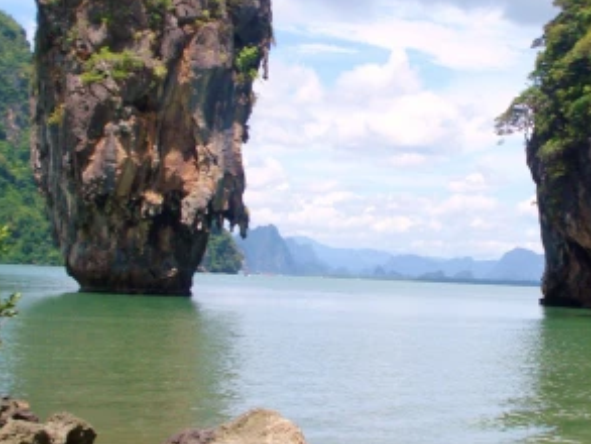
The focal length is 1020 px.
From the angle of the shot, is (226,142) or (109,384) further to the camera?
(226,142)

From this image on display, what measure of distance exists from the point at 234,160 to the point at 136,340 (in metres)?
24.9

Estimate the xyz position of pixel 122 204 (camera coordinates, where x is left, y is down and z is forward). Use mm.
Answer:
(7797, -830, 47369)

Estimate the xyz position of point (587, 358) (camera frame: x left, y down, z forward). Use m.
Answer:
(-6.78, 3.17, 23.54)

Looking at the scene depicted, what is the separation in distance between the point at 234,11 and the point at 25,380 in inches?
1338

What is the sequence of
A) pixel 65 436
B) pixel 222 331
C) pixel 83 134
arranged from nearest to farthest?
pixel 65 436 → pixel 222 331 → pixel 83 134

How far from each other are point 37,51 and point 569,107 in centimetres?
2544

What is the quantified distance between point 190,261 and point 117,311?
14.7 meters

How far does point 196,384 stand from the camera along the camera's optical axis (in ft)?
59.9

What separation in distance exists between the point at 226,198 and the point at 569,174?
16.9 metres

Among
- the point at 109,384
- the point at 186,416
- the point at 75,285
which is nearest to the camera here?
the point at 186,416

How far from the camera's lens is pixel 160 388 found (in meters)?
17.5

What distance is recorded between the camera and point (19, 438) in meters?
9.64

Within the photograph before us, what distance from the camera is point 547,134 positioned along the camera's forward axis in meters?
50.1

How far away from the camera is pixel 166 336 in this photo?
27.8m

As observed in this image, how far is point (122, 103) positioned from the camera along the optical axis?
4558 cm

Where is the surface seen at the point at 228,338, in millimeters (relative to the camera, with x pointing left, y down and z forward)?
(1777, 3126, 28525)

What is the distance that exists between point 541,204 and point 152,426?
144 feet

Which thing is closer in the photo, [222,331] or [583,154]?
[222,331]

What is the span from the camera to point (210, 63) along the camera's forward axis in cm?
4703

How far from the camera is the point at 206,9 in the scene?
157ft

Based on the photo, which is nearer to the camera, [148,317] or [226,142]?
[148,317]

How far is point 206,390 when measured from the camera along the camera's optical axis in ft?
57.4
